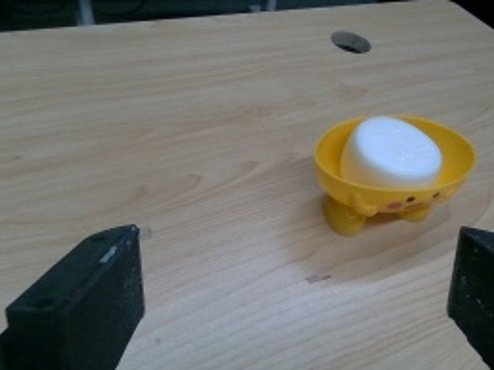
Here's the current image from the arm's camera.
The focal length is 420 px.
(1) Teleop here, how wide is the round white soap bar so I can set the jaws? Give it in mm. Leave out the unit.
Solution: 64
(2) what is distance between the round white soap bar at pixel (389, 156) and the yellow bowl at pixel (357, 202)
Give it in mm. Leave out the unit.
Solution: 37
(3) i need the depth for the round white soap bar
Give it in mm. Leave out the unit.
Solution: 272
